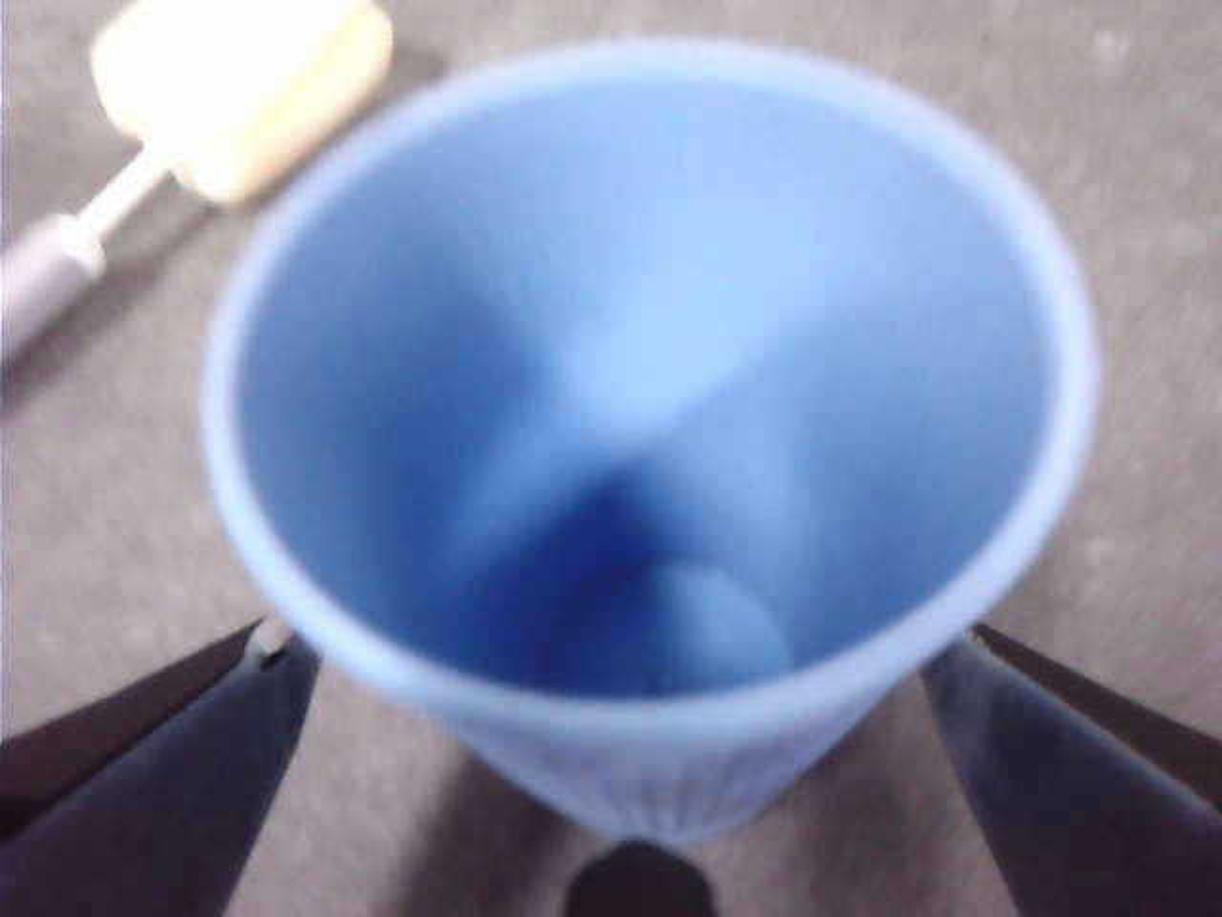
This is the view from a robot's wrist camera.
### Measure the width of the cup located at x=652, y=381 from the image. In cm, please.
roughly 7.5 centimetres

